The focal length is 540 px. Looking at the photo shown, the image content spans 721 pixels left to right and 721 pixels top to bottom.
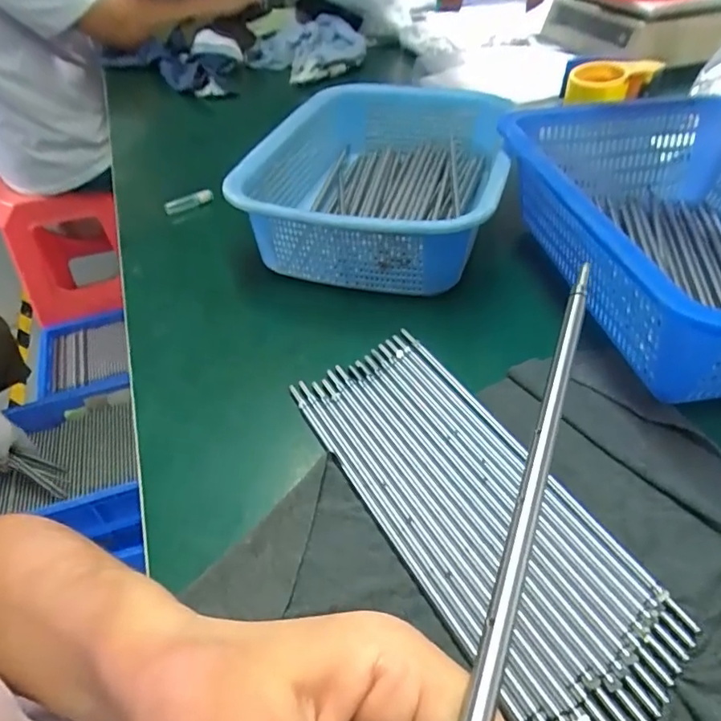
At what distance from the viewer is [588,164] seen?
0.568 meters

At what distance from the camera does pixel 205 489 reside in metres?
0.360

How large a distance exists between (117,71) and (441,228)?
757 mm

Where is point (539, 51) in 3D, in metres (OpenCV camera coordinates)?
(0.307, -0.531, 0.936)

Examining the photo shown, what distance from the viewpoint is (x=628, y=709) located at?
10.03 inches

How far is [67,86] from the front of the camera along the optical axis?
38.01 inches

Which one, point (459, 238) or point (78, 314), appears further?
point (78, 314)

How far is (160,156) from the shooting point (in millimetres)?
998

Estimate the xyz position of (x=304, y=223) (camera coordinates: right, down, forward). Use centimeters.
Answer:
(-4.7, -11.5, 45.8)

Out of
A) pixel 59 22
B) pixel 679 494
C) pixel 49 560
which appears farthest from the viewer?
pixel 59 22

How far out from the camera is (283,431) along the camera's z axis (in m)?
0.395

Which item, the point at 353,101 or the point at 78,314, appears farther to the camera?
the point at 78,314

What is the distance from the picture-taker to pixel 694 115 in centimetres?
54.5

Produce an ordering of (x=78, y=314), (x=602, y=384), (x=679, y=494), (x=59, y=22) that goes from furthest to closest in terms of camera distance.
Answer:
1. (x=78, y=314)
2. (x=59, y=22)
3. (x=602, y=384)
4. (x=679, y=494)

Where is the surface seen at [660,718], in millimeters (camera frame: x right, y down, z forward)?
(138, 164, 250)

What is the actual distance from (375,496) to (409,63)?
818 millimetres

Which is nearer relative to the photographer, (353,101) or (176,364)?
(176,364)

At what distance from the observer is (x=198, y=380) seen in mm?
429

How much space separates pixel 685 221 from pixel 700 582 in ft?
1.346

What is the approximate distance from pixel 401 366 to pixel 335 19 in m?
0.744

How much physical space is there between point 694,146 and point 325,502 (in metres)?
0.528

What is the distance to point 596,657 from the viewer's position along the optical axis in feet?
0.883

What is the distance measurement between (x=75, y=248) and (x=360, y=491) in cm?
135.9
